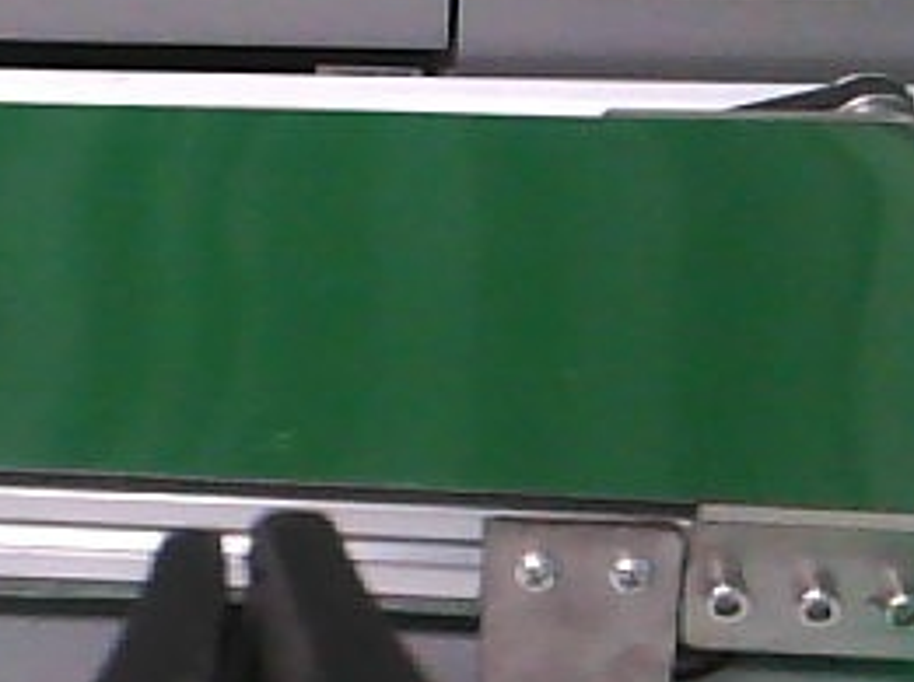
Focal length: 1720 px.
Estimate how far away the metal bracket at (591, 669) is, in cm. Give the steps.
Real span ≈ 3.3 cm
Opposite edges: (481, 669), (670, 669)
Span in pixels = 670 − 481 = 189 px
Depth = focal length × real span / span in pixels = 1720 × 3.3 / 189 = 30.0 cm
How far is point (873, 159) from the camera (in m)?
0.399
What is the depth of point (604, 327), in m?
0.341
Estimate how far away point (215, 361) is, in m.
0.332
